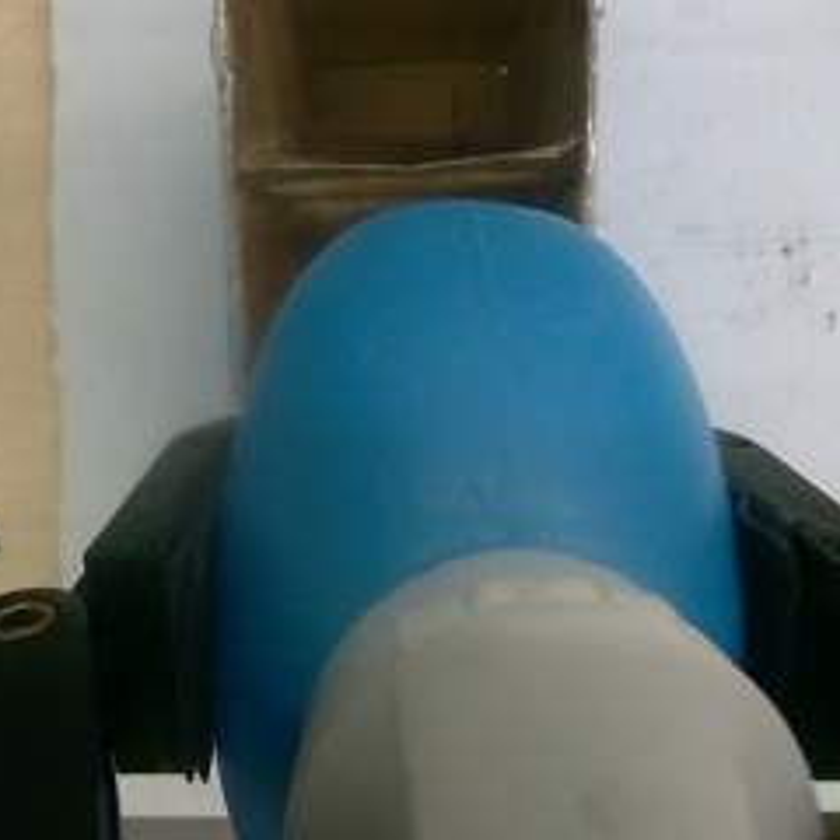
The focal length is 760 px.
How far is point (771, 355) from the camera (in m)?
0.381
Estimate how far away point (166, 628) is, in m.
0.072
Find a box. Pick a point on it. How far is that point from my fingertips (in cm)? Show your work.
Where the fingertips would meet: pixel (451, 464), depth ≈ 11.2 cm
Box: pixel (400, 99), depth ≈ 36.7 cm
Ahead = object depth − fingertip depth = 36.7 − 11.2 = 25.5 cm
Right of the fingertips ≈ 0.0 cm
Down from the fingertips ≈ -16.2 cm
Distance = √(ahead² + right² + down²) = √(25.5² + 0.0² + (-16.2)²) = 30.2 cm
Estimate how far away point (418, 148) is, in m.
0.368
